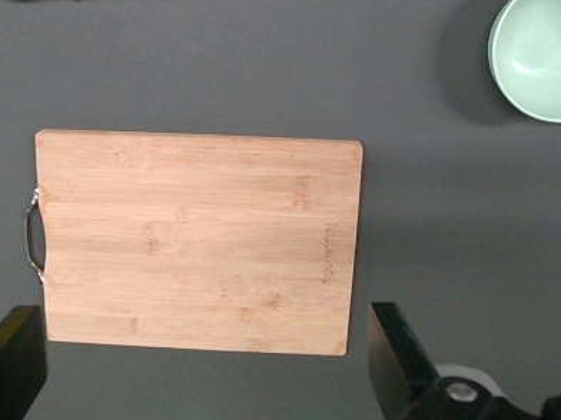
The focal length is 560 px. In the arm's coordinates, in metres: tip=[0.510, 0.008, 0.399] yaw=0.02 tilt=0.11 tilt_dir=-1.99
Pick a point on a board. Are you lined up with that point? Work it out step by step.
Board: pixel (195, 237)
Spot straight below the gripper: (251, 116)
Offset right in the image ≈ -0.061 m
Offset up in the image ≈ -0.126 m
Image right, in the arm's axes = (cos(yaw), sin(yaw)) = (cos(0.02), sin(0.02)) = (1.000, 0.020)
Image up, in the arm's axes = (-sin(yaw), cos(yaw)) = (-0.020, 1.000)
Move = offset right × image right + offset up × image up = -0.061 × (1.000, 0.020) + (-0.126) × (-0.020, 1.000) = (-0.058, -0.127) m
Goal = tip + move = (0.510, 0.008) + (-0.058, -0.127) = (0.452, -0.119) m
Length of the move = √((-0.058)² + (-0.127)²) = 0.140 m
Lined up (within 0.02 m)? 0.140 ≥ 0.02, so no
